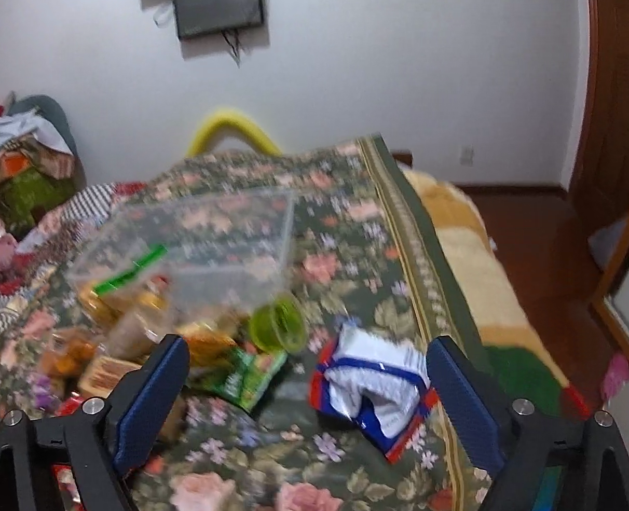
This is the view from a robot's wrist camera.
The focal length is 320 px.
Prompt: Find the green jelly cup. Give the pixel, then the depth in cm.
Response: (279, 322), 26cm

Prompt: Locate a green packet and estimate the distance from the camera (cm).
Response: (248, 374), 23cm

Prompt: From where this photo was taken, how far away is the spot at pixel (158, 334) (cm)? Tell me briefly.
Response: 20cm from the camera.

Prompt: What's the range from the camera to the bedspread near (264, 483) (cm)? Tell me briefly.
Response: Somewhere near 17cm.

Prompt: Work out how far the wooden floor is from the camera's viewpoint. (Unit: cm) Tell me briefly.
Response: It's about 133cm away.

